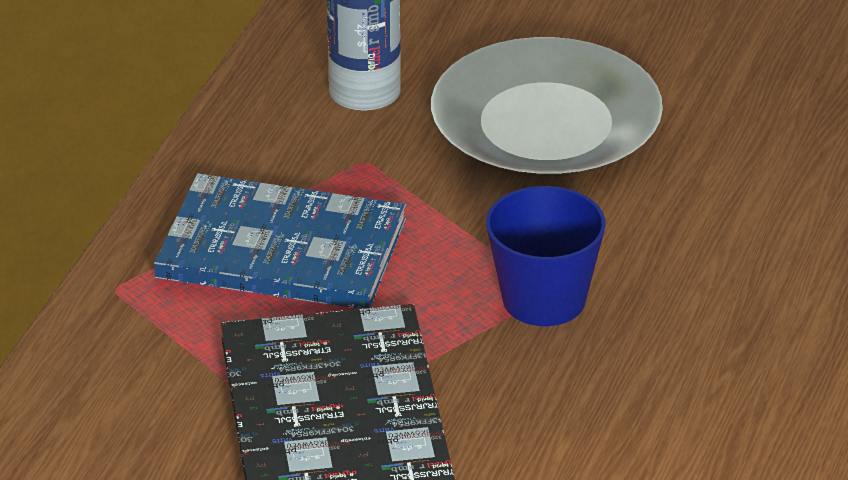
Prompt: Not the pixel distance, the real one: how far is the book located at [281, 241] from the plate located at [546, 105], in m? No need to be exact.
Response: 0.3 m

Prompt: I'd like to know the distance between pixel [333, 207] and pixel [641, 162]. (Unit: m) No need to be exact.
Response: 0.3 m

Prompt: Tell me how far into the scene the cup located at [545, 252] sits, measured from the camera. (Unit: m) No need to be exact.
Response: 3.0 m

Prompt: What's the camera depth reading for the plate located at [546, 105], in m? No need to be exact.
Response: 3.2 m

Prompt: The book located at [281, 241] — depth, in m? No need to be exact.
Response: 3.0 m

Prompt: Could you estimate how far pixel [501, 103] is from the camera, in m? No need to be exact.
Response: 3.2 m

